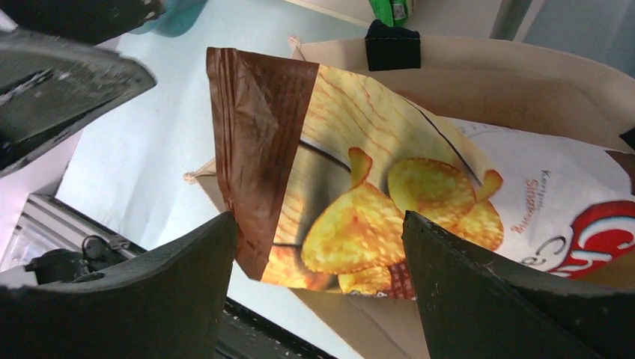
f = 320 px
**Determine how far the end effector tips are from the packet located at [359, 172]. Report lengths in metres. Use a full sentence.**
Right now, the packet located at [359, 172] is 0.032 meters from the gripper tips.

